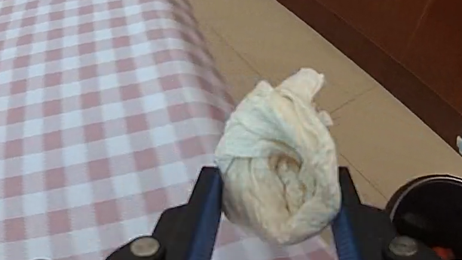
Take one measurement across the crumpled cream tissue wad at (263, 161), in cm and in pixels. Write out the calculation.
Real size ≈ 3.7 cm
Edge pixels: (219, 169), (337, 149)
Size in the image = √((337 − 219)² + (169 − 149)²) = 120 px
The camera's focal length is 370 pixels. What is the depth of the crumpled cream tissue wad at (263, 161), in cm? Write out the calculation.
Distance from the camera = focal length × real size ÷ size in the image = 370 × 3.7 ÷ 120 = 11.4 cm
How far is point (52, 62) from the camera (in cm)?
25.2
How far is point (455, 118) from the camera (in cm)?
83.9
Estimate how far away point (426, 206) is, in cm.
53.2
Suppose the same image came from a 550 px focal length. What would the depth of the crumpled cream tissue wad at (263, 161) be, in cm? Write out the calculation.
Distance from the camera = focal length × real size ÷ size in the image = 550 × 3.7 ÷ 120 = 17.0 cm
